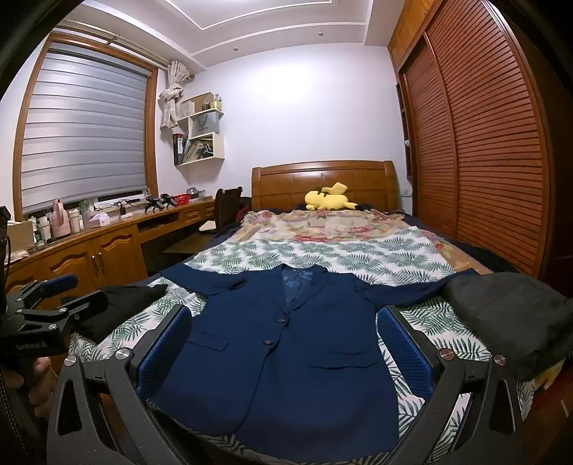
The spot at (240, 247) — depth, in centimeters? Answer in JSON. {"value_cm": 121.2}
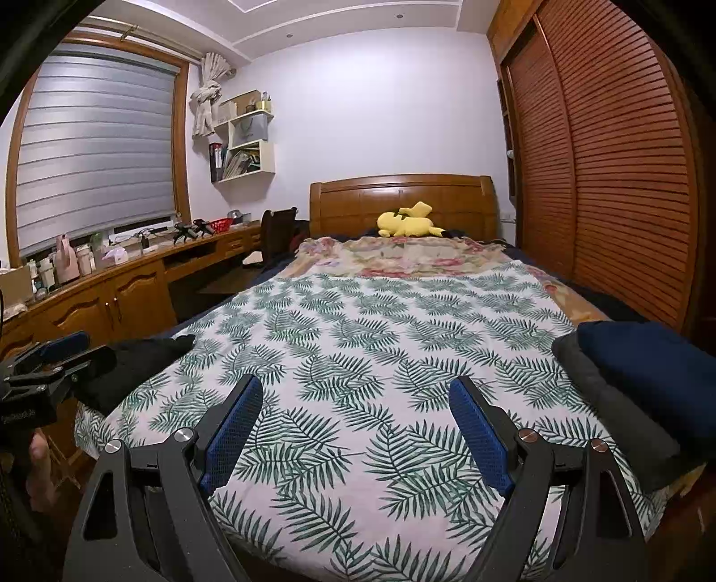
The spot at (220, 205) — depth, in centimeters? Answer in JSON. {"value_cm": 214.5}
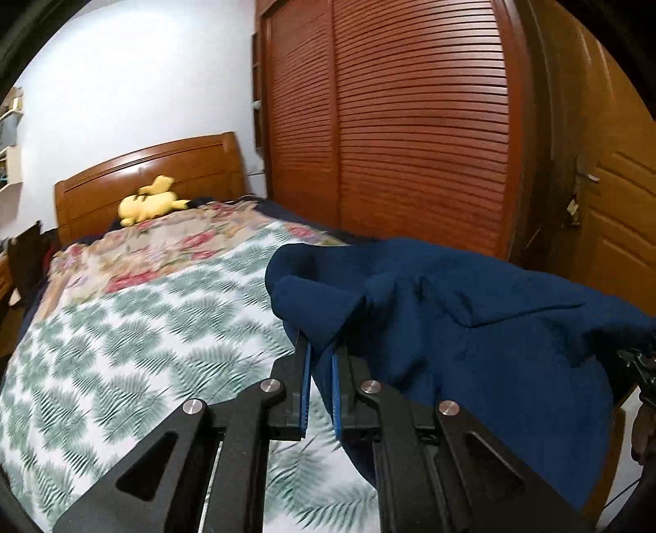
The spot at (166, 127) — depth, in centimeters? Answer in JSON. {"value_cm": 126.4}
